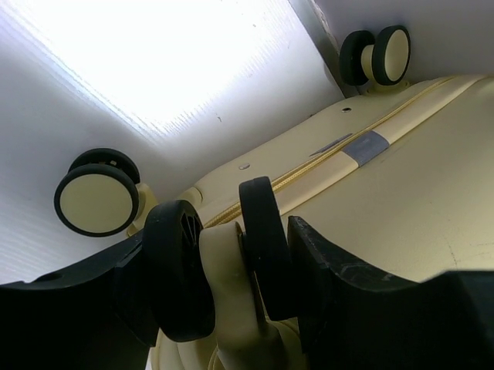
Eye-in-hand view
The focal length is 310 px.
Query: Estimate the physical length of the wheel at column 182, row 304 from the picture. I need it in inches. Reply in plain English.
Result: That's around 2 inches.
